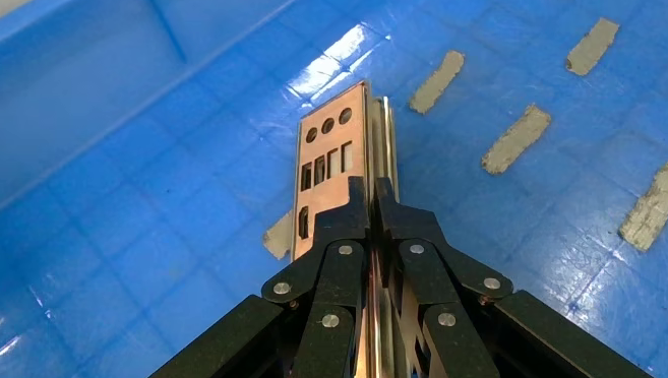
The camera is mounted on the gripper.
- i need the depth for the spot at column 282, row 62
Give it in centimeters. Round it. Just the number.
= 25
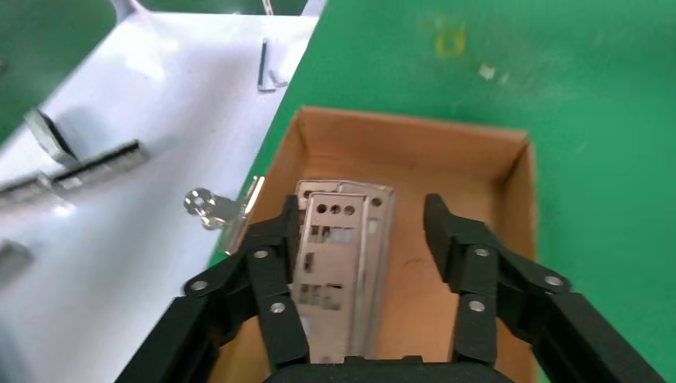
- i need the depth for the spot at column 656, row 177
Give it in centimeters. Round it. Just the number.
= 28
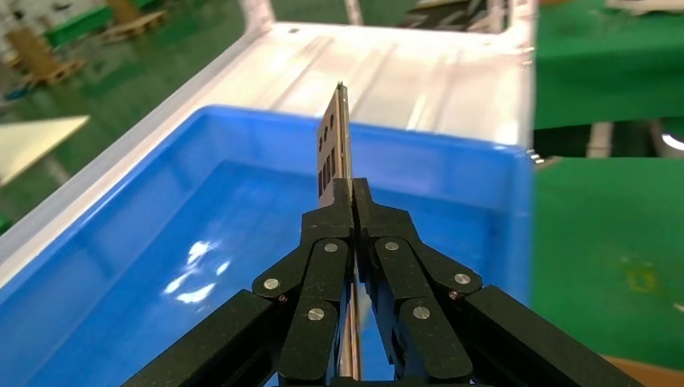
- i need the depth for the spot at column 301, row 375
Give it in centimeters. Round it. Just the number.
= 8
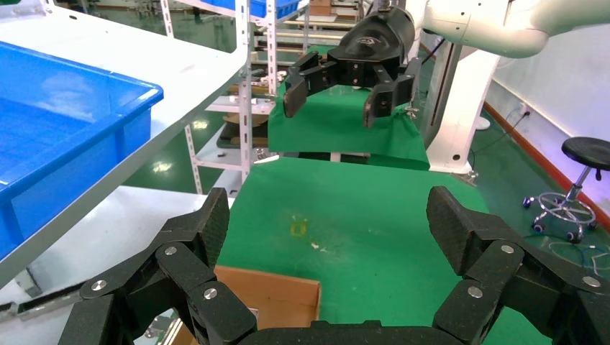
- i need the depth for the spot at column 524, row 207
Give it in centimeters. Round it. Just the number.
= 237
